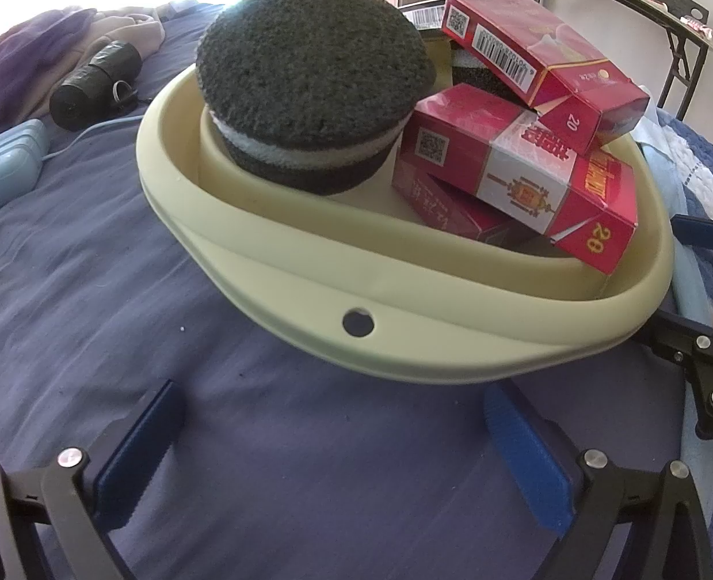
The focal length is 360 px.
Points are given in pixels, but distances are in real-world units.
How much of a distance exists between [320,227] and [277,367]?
5.6 cm

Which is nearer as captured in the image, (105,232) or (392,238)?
(392,238)

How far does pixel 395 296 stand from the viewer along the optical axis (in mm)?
69

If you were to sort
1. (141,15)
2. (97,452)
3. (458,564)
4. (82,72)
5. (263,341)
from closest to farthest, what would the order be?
(97,452)
(458,564)
(263,341)
(82,72)
(141,15)

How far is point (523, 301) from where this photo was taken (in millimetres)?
68

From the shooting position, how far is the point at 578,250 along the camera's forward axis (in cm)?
9.3

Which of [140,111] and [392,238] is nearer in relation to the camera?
[392,238]

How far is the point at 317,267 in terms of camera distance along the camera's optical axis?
0.231ft

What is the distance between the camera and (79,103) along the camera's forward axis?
18.2 cm

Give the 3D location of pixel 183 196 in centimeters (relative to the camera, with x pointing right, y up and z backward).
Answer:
(-4.2, 2.3, -7.7)

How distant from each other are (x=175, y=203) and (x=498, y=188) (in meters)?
0.093

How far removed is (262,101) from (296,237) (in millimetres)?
35

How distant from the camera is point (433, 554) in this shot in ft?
0.289

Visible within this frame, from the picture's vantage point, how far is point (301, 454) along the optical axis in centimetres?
10.6

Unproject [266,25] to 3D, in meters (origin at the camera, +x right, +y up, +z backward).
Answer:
(-0.022, 0.067, -0.070)

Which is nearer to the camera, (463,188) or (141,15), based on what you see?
(463,188)

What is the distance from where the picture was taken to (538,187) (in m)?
0.092

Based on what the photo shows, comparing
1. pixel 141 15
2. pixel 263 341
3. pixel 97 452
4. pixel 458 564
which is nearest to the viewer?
pixel 97 452

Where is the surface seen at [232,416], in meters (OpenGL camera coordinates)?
(-0.042, -0.044, -0.111)

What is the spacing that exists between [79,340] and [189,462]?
0.075m

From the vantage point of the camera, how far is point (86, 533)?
38 mm

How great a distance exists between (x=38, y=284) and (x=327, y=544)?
0.605 feet
